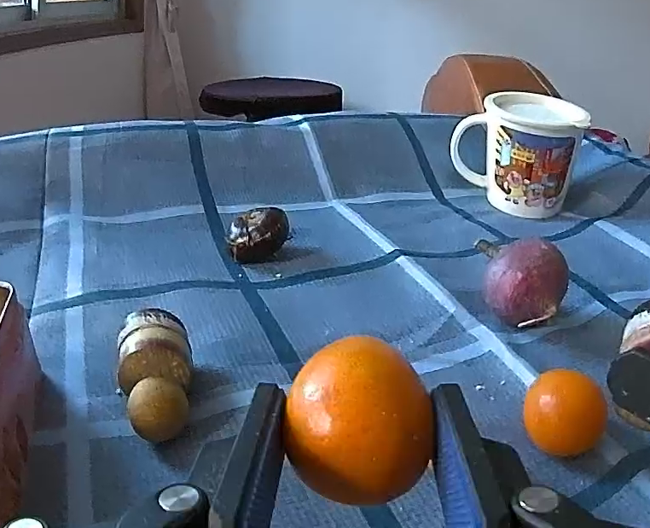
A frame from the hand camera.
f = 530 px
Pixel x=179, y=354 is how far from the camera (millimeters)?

about 216 millimeters

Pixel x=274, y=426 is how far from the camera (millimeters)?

about 103 millimeters

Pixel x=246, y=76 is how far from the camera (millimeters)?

about 2556 millimeters

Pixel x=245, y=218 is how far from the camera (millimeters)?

about 347 millimeters

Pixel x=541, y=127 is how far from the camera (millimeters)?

about 395 millimeters

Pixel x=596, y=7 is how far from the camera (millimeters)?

about 2095 millimeters

